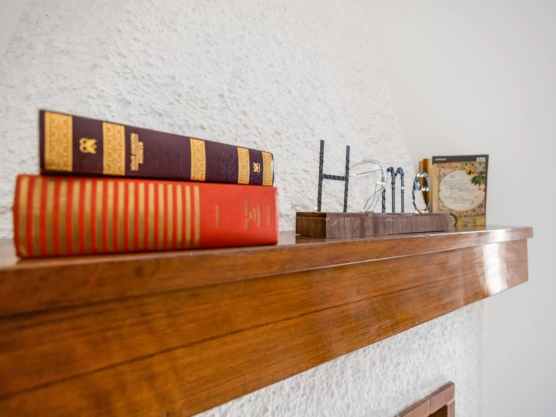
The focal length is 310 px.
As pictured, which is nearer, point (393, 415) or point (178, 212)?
point (178, 212)

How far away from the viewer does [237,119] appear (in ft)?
2.32

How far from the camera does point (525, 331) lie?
1.31 meters

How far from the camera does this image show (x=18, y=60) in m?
0.51

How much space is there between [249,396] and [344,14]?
1150 mm

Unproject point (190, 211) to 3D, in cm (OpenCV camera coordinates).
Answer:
(-10, 0, 35)

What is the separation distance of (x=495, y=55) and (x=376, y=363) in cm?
140

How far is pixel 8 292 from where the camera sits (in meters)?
0.24

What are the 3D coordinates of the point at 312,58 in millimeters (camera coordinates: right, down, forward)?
(102, -439, 895)

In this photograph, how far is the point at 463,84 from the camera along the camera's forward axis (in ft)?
4.55

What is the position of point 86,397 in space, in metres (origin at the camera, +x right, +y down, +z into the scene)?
(-0.18, 0.17, 0.28)

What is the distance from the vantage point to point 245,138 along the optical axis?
0.72 m

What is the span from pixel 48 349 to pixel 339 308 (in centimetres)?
36

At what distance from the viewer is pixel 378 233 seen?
60cm

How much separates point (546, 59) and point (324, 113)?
1117 millimetres

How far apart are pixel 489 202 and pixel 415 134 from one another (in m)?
0.44

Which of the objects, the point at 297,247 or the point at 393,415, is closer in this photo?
the point at 297,247

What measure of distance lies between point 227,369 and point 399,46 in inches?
61.3

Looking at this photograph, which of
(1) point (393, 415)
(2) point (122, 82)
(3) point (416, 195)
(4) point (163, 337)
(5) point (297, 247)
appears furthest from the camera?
(3) point (416, 195)

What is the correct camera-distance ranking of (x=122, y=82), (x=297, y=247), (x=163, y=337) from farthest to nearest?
(x=122, y=82) → (x=297, y=247) → (x=163, y=337)

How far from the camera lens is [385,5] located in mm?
1409

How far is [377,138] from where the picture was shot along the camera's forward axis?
107 centimetres

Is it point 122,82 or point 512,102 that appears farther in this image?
point 512,102
